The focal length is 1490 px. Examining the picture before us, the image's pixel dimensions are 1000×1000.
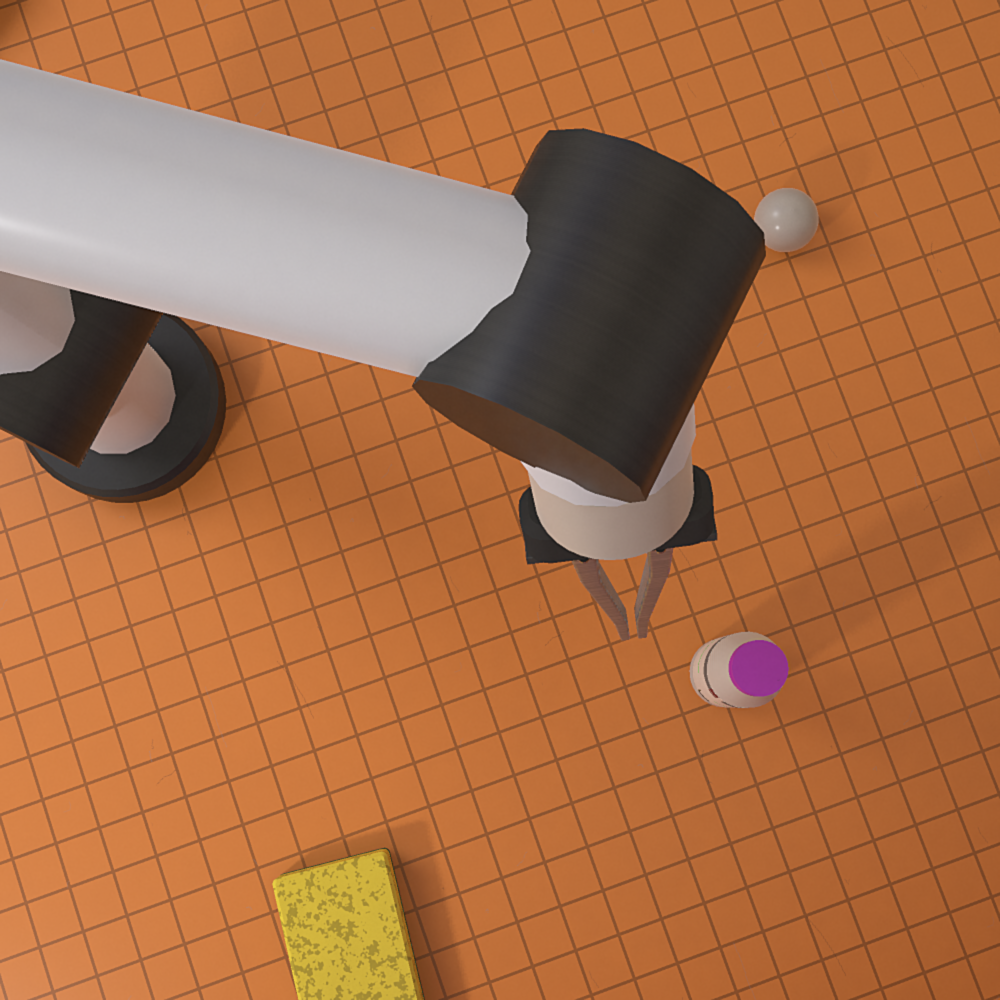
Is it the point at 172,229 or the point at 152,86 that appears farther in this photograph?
the point at 152,86

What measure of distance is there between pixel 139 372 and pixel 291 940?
13.37 inches

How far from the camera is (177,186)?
49.9 centimetres

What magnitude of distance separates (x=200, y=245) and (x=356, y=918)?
0.50m

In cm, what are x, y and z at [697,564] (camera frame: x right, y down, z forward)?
(12.3, 4.0, 93.0)

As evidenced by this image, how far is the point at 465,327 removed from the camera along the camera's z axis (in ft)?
1.68

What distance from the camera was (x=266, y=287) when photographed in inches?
20.00

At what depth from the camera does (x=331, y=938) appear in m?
0.87

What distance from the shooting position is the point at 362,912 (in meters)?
0.87

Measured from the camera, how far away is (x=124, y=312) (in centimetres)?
73.7

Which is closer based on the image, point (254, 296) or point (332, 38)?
point (254, 296)

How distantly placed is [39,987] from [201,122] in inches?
23.34

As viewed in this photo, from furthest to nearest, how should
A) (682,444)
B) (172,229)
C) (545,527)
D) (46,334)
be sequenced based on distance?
(46,334)
(545,527)
(682,444)
(172,229)

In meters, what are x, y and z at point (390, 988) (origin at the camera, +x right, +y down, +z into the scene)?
(-0.064, 0.284, 0.868)

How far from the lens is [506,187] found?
96.2 cm

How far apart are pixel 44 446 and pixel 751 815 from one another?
470mm

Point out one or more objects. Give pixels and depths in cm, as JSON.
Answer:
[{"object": "bottle", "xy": [739, 670], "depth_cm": 79.5}]

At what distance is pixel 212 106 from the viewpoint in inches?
38.12
